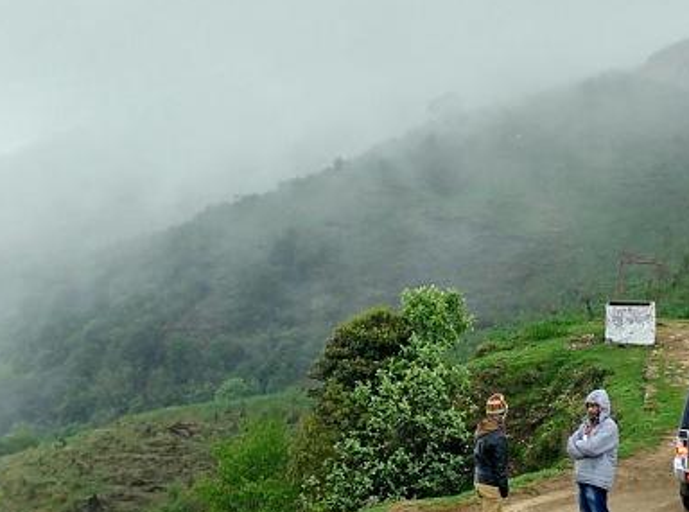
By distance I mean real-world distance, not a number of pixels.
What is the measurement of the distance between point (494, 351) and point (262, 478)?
10.6 m

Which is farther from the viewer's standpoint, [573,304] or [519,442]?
[573,304]

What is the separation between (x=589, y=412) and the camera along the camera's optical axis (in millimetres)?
8748

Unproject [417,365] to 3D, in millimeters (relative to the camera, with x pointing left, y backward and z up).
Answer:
(-2195, -22885, -3211)

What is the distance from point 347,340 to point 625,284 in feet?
142

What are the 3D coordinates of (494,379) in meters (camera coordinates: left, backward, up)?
(-5.13, -26.22, -4.20)

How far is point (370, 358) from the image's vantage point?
24.8m

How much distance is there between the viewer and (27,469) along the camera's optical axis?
58261mm

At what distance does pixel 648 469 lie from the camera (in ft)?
44.9

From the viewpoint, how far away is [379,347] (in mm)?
24719

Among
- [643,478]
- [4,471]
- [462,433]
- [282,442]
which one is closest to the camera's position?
[643,478]

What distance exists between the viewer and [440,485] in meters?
20.9

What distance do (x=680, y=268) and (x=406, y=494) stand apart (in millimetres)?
41802

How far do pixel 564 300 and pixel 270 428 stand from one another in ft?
154

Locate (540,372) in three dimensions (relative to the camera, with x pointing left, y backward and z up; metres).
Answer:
(-6.46, -25.13, -3.82)

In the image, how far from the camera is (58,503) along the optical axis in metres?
50.4

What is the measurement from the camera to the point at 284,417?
52961mm

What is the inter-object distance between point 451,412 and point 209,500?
33.4 feet

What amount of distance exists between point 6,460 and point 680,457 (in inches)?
2503

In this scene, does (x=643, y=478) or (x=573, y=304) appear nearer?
(x=643, y=478)

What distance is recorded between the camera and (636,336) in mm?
25138

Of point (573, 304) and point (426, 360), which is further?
point (573, 304)

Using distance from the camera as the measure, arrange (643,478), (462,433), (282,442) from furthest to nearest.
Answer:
(282,442)
(462,433)
(643,478)
